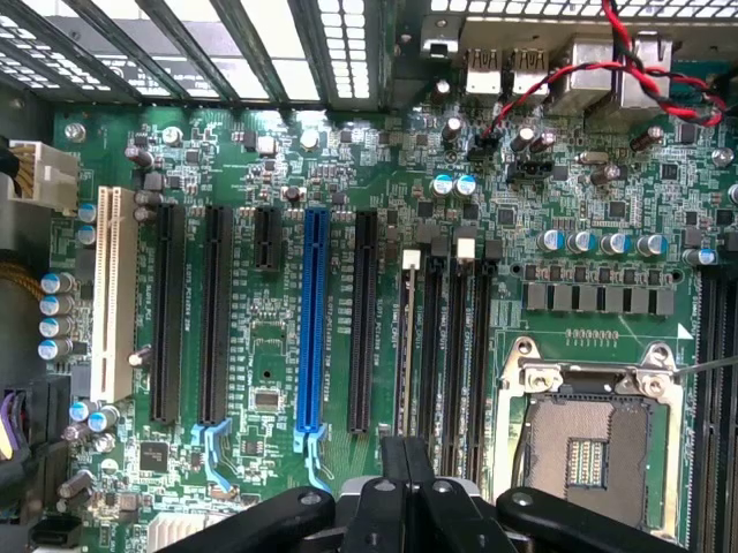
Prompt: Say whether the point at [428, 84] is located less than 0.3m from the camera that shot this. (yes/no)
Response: Yes

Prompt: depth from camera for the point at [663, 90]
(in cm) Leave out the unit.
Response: 15.7

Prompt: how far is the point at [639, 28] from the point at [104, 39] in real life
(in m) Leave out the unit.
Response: 0.178

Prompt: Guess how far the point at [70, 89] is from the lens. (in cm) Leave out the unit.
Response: 17.8

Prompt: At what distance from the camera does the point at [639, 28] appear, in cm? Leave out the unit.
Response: 15.2

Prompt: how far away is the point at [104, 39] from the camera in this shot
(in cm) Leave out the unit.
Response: 14.6

